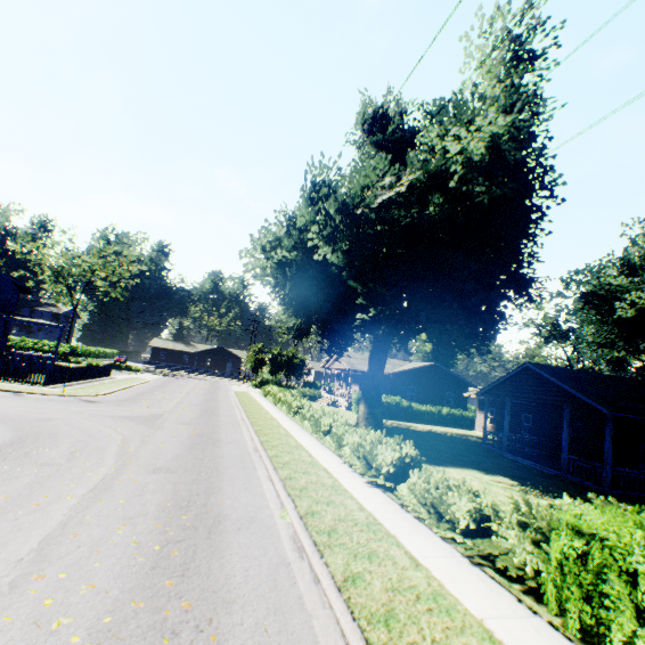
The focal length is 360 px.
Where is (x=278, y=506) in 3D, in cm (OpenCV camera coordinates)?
(-107, 451, 888)

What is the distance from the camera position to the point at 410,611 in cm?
524

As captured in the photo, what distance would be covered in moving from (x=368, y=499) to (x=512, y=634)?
5.20 metres

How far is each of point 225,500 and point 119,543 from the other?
2.87 metres

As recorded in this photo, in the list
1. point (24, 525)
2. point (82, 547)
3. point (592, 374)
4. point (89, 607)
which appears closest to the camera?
point (89, 607)

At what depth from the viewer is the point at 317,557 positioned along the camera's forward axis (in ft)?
21.0

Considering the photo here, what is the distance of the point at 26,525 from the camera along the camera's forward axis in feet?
20.5

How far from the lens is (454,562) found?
700cm

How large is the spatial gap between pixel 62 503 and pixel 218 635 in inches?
193

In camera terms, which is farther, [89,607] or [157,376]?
[157,376]

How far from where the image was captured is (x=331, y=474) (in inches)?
474

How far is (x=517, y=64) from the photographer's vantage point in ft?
57.7

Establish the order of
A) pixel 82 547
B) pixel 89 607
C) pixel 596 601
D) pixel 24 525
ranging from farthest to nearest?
pixel 24 525
pixel 82 547
pixel 596 601
pixel 89 607

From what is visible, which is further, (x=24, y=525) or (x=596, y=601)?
(x=24, y=525)

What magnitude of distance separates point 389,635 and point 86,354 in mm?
76226

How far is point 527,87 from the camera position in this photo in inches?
730

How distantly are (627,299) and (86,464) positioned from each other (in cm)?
3471

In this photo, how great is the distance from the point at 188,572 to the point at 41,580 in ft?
6.22

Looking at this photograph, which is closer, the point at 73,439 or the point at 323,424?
the point at 73,439

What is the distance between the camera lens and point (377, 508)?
30.9ft

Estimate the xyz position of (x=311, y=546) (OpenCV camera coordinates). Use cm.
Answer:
(-20, 421, 680)

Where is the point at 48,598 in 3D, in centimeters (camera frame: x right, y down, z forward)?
(-345, 348, 458)

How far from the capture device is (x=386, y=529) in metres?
8.12
